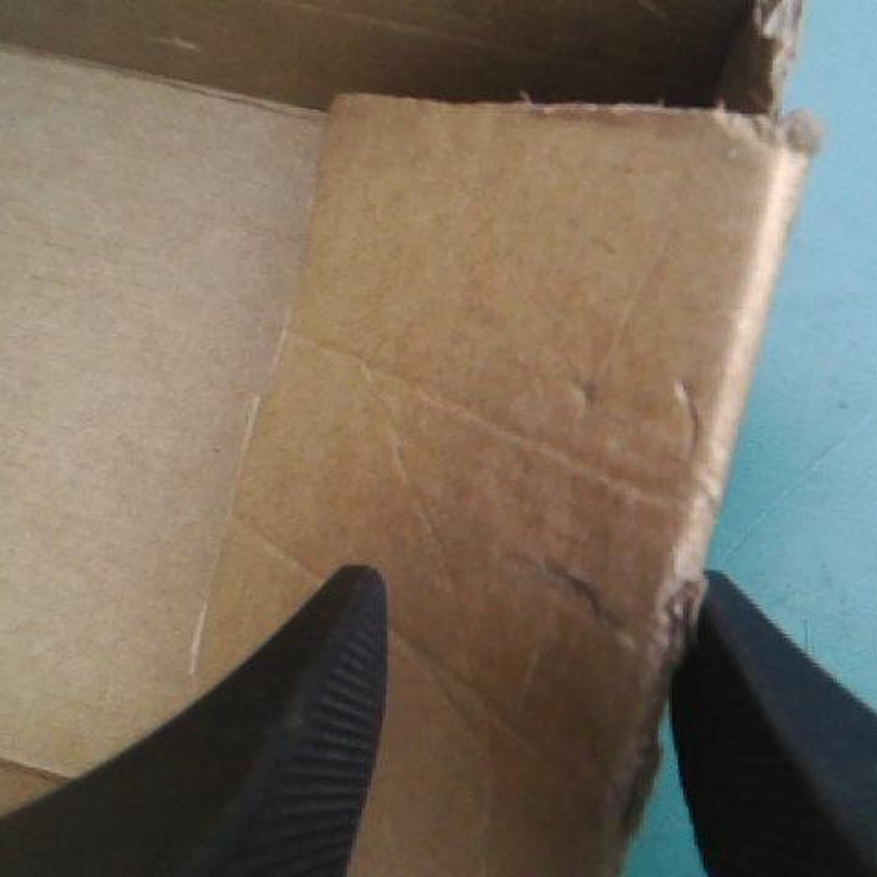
fingertips—the box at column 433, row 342 distance?

0.048m

